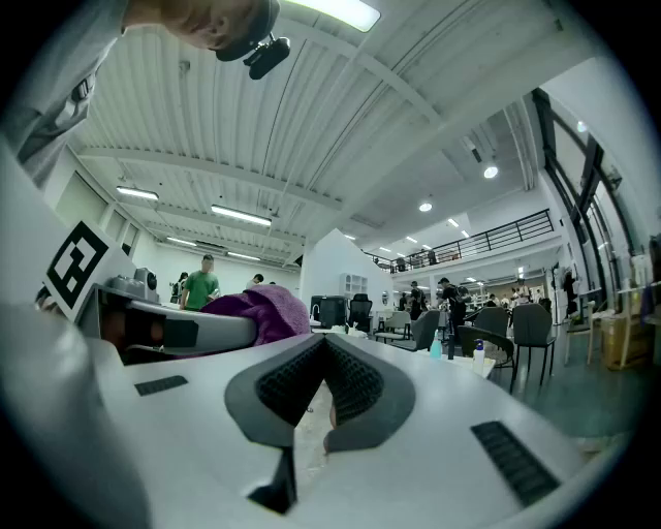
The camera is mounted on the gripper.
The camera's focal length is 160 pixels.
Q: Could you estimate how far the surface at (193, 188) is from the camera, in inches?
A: The depth is 90.0in.
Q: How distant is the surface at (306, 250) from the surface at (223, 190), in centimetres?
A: They're about 224.1cm apart.
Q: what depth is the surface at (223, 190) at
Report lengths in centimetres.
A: It's about 240.6cm away.
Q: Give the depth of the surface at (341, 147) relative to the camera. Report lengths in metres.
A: 1.605m from the camera.
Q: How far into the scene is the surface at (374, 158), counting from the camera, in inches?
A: The surface at (374, 158) sits about 66.8in away.
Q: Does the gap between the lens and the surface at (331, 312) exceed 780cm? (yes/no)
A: No.
